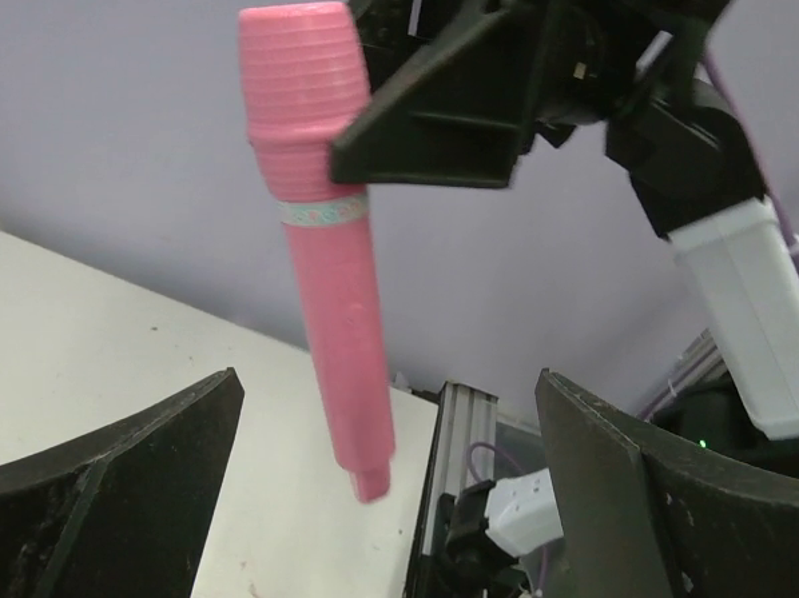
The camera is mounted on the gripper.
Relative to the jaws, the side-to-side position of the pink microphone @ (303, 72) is 27 millimetres left.
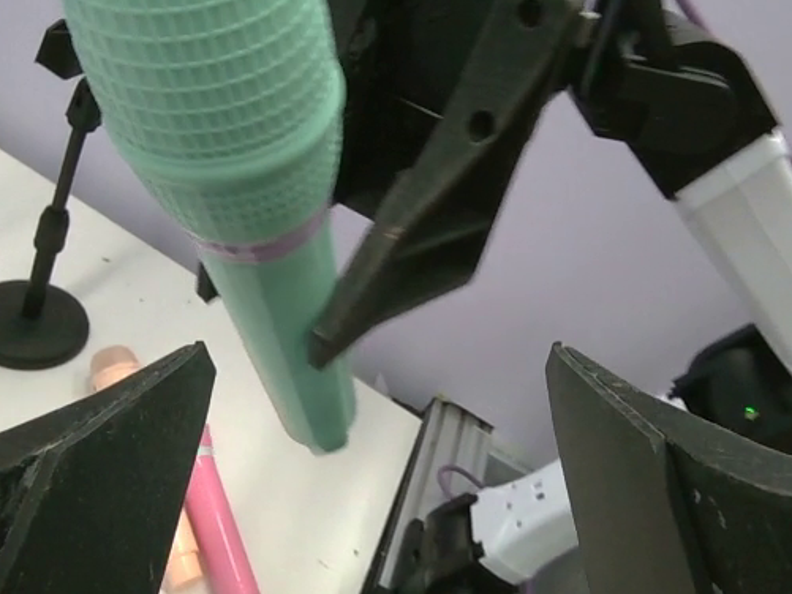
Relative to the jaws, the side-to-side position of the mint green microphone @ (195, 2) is 23 millimetres left.
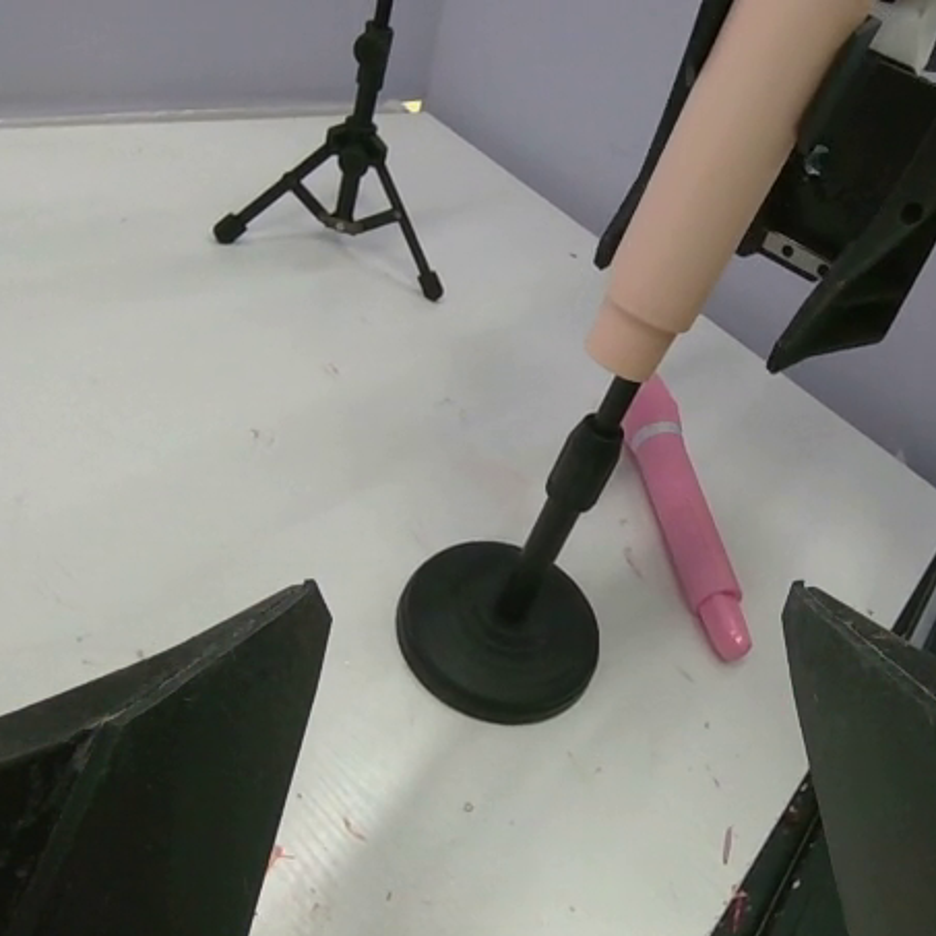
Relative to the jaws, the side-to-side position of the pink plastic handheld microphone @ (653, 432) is 52 millimetres right.
